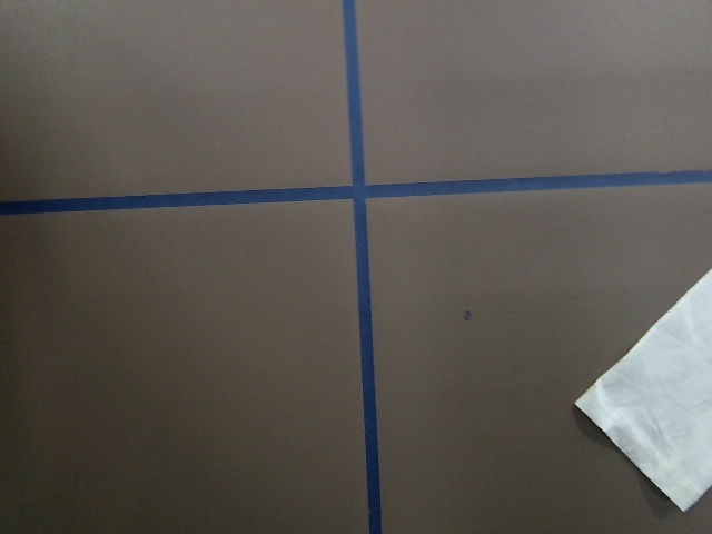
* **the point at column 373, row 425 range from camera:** 0.403 metres
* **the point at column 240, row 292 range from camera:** 0.395 metres
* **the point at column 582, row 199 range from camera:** 0.396 metres
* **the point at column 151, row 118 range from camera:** 0.386 metres
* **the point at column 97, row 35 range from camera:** 0.381 metres
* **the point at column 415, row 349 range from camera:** 0.401 metres
